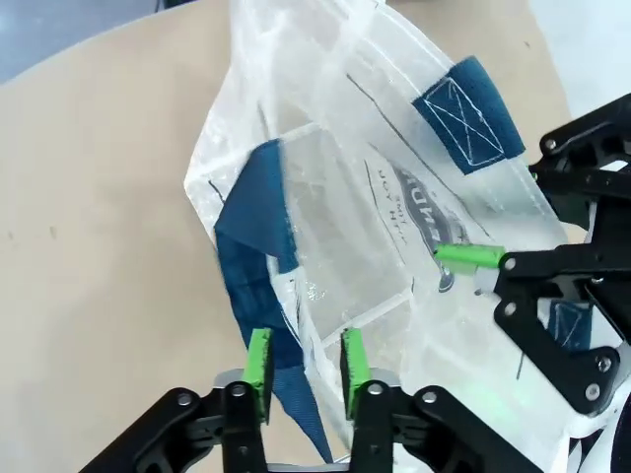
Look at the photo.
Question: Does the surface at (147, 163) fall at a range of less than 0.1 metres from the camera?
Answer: No

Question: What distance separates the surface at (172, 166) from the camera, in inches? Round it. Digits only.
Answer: 13

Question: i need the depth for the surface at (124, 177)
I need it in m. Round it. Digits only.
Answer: 0.32

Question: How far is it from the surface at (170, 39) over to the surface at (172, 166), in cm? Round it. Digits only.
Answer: 15

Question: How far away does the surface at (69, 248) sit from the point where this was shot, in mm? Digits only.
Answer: 307

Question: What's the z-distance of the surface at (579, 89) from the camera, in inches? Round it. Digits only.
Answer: 21

